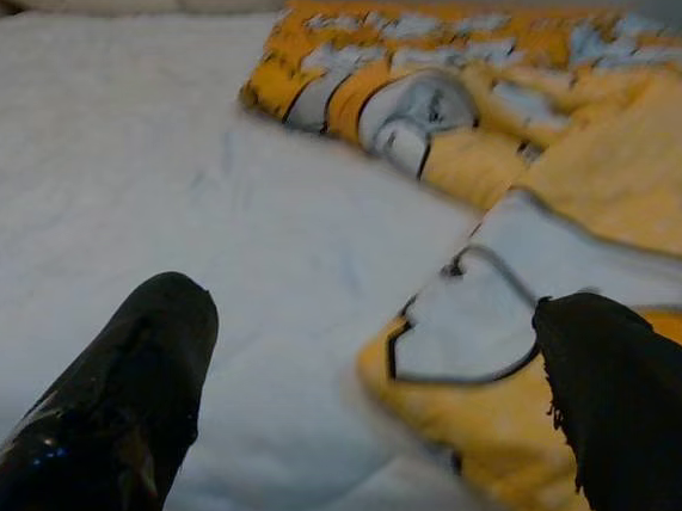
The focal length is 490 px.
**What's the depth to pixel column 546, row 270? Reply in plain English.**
Roughly 0.324 metres.

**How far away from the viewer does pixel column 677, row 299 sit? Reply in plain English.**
Pixel column 677, row 299 sits about 0.289 metres away.

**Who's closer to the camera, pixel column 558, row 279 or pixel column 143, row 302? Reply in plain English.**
Pixel column 143, row 302 is nearer.

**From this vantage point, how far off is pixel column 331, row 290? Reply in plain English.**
The depth is 0.359 metres.

